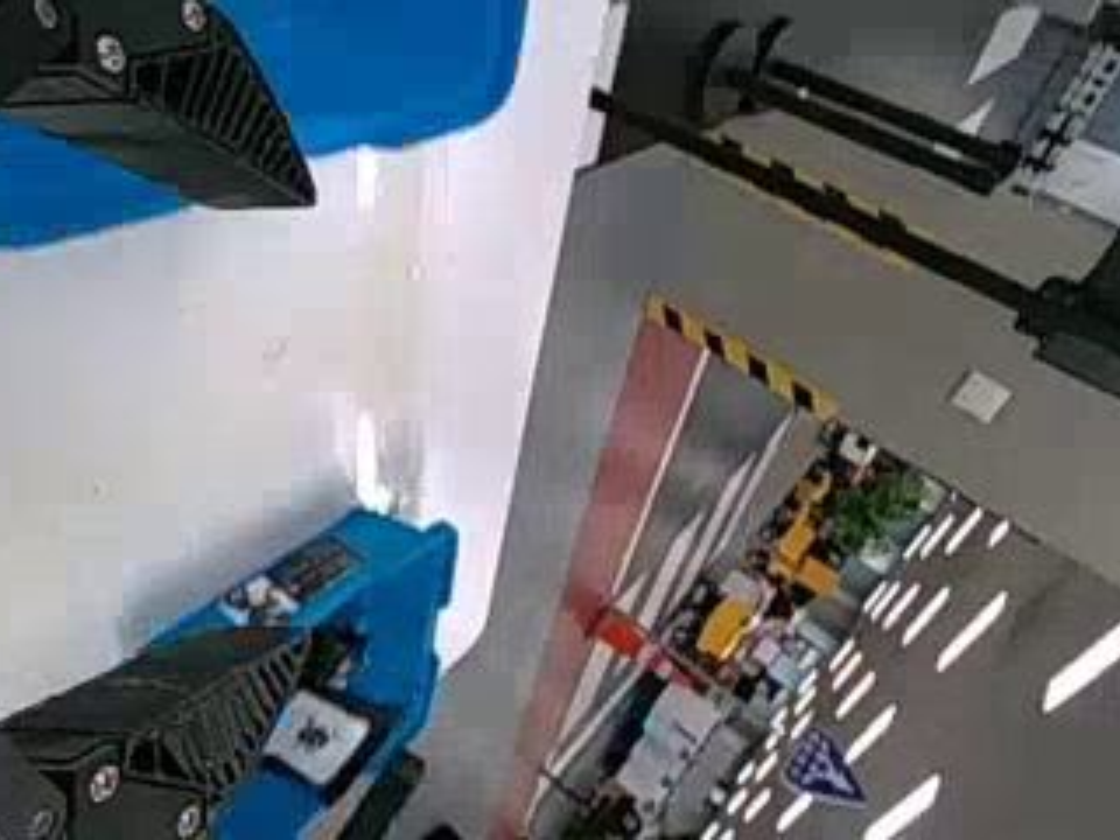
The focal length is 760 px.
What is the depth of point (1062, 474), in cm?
224.1
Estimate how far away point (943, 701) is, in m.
6.09
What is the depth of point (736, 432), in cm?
553.3
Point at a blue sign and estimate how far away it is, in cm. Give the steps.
Pixel: (817, 775)
Edges: (795, 753), (858, 784)
Apparent size = √((858 - 795)² + (784 - 753)²) = 70 px
Real size ≈ 37.4 cm
Distance = focal length × real size / apparent size = 760 × 37.4 / 70 = 406.1 cm
